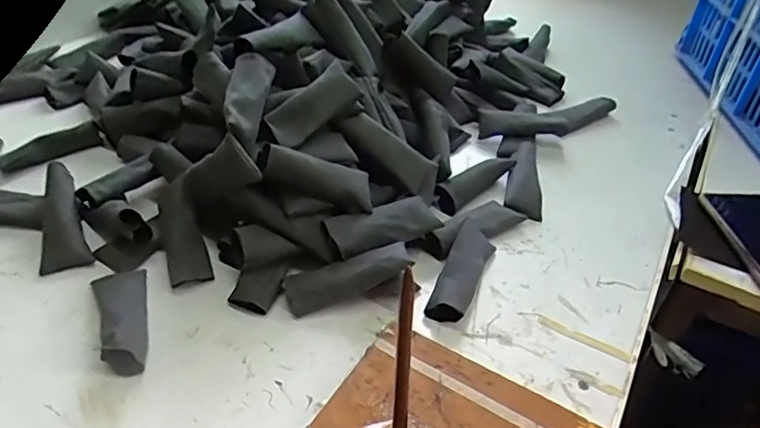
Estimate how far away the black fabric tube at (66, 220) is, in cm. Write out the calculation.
Endpoints: (51, 161), (76, 267)
Physical size ≈ 9.9 cm
Size in the image = √((76 - 51)² + (267 - 161)²) = 109 px
Focal length ≈ 560 px
Distance from the camera = focal length · physical size / size in the image = 560 · 9.9 / 109 = 50.9 cm
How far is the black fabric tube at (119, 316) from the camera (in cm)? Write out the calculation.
Endpoints: (117, 273), (132, 375)
Physical size ≈ 8.1 cm
Size in the image = √((132 - 117)² + (375 - 273)²) = 103 px
Distance from the camera = focal length · physical size / size in the image = 560 · 8.1 / 103 = 44.0 cm
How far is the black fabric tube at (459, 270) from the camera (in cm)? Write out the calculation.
Endpoints: (477, 225), (434, 320)
Physical size ≈ 9.2 cm
Size in the image = √((477 - 434)² + (320 - 225)²) = 104 px
Distance from the camera = focal length · physical size / size in the image = 560 · 9.2 / 104 = 49.5 cm
